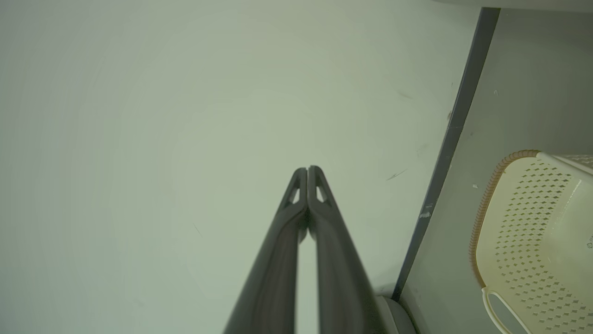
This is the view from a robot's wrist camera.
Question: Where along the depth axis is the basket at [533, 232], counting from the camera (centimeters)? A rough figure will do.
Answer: 41 centimeters.

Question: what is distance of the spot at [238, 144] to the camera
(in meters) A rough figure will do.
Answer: 0.56 meters.

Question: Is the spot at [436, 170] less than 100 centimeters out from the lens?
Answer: Yes.

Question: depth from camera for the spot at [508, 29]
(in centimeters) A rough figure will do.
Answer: 44 centimeters.

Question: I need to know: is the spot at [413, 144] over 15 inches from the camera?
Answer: Yes.

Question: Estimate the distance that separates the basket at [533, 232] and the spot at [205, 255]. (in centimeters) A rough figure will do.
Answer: 86 centimeters.

